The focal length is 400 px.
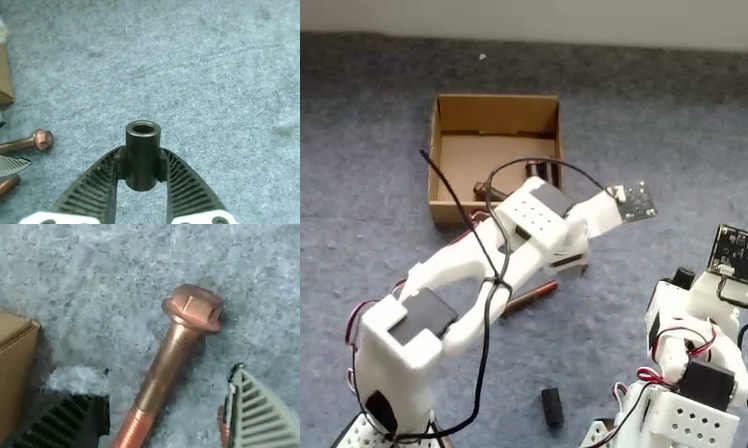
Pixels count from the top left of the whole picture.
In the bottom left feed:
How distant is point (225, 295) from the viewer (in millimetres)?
132

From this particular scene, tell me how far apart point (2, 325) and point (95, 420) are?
0.152 ft

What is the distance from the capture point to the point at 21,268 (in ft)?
0.45

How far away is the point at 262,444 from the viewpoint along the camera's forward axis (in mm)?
101

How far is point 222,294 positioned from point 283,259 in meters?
0.02

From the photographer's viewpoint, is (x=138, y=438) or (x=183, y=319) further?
(x=138, y=438)

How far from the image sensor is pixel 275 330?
0.13 m

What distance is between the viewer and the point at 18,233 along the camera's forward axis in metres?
0.14

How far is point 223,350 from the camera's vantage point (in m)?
0.14

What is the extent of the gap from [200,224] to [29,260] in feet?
0.20

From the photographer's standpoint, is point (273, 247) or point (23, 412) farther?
point (23, 412)

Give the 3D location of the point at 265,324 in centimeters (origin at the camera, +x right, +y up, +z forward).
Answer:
(3.8, 0.4, 13.4)

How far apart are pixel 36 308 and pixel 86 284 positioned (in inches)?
0.83

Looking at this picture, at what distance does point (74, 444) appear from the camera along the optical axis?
9.8 cm

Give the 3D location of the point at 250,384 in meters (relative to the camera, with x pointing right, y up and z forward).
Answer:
(0.030, -0.015, 0.123)

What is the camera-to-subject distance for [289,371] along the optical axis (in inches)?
5.40

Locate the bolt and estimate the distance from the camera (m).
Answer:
(160, 381), 0.132 m
